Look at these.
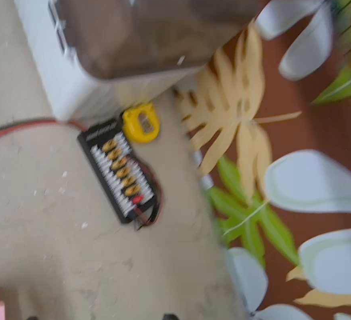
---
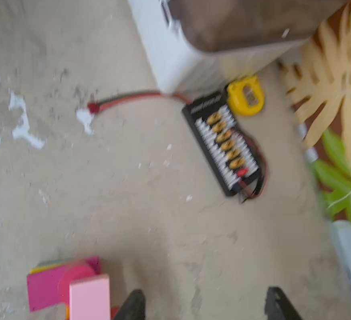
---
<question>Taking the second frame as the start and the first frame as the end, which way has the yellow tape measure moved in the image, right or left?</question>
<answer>left</answer>
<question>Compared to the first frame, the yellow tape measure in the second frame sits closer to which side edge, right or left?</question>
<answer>right</answer>
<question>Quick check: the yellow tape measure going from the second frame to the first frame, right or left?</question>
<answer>left</answer>
